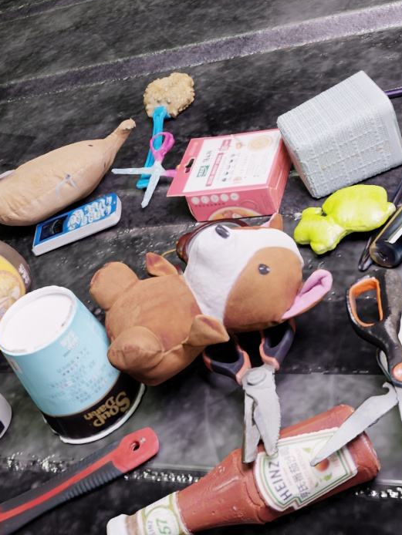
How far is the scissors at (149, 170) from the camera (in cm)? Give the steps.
Edges: (119, 174), (169, 132)
Physical size parallel to the image plane ≈ 8.4 cm
Apparent size = √((169 - 119)² + (174 - 132)²) = 65 px
Focal length ≈ 710 px
Distance from the camera = focal length · physical size / apparent size = 710 · 8.4 / 65 = 91.8 cm
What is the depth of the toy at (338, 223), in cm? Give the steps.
Edges: (293, 239), (387, 194)
Physical size parallel to the image plane ≈ 10.7 cm
Apparent size = √((387 - 293)² + (239 - 194)²) = 104 px
Distance from the camera = focal length · physical size / apparent size = 710 · 10.7 / 104 = 73.0 cm
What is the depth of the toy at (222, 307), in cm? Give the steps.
Edges: (112, 365), (327, 270)
Physical size parallel to the image plane ≈ 20.7 cm
Apparent size = √((327 - 112)² + (365 - 270)²) = 235 px
Distance from the camera = focal length · physical size / apparent size = 710 · 20.7 / 235 = 62.5 cm
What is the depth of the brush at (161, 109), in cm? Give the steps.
Edges: (193, 81), (136, 186)
Physical size parallel to the image plane ≈ 17.0 cm
Apparent size = √((193 - 136)² + (186 - 81)²) = 119 px
Distance from the camera = focal length · physical size / apparent size = 710 · 17.0 / 119 = 101.4 cm
